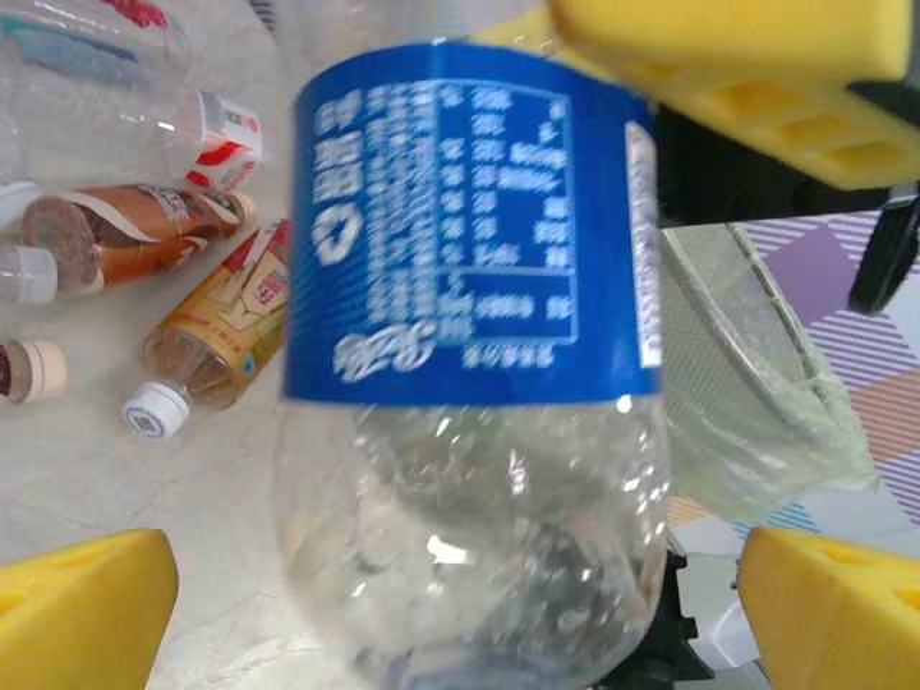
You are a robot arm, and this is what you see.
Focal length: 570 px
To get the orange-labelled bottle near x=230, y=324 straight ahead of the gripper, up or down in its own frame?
down

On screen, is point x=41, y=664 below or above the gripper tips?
below

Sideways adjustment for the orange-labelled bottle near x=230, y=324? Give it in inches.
5.2 inches left

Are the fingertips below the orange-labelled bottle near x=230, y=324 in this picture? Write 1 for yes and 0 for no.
1

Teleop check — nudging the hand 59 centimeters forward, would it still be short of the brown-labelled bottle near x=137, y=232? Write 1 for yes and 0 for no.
0

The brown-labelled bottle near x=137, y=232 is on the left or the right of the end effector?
left

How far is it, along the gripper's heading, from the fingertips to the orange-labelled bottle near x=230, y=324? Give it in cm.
roughly 24.2 centimeters

